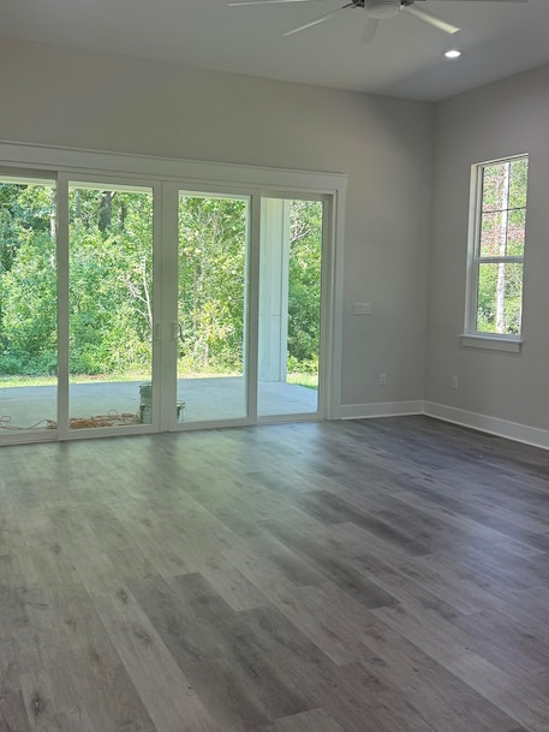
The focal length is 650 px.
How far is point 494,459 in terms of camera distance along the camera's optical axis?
16.9ft

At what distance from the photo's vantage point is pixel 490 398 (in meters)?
6.10

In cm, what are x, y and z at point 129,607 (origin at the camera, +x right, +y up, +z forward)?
(-59, -98, 272)

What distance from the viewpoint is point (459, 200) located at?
20.9ft

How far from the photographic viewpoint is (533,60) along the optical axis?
17.1 feet

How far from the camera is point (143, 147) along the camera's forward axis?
5397mm

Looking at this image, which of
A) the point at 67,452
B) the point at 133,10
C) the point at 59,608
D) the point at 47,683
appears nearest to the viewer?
the point at 47,683

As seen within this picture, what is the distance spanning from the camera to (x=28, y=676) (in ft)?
7.36

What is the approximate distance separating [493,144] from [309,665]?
5092 mm

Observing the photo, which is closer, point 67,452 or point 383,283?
point 67,452

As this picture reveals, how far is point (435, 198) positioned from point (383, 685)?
5.44 metres

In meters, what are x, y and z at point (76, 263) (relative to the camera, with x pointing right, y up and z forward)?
(-1.64, 0.85, 5.33)

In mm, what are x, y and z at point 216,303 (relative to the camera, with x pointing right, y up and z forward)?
(-523, 573, 5881)

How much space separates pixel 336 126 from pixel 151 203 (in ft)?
6.53

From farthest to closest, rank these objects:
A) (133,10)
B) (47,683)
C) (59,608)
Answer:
1. (133,10)
2. (59,608)
3. (47,683)

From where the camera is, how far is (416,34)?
4.55 metres

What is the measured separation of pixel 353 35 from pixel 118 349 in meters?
3.12

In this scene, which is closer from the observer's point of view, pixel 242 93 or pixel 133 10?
pixel 133 10

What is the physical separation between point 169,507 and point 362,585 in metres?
1.38

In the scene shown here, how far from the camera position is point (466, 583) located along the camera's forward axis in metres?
2.98

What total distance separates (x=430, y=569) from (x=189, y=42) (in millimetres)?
4077

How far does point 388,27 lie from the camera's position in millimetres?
4421

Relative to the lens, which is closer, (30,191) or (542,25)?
(542,25)
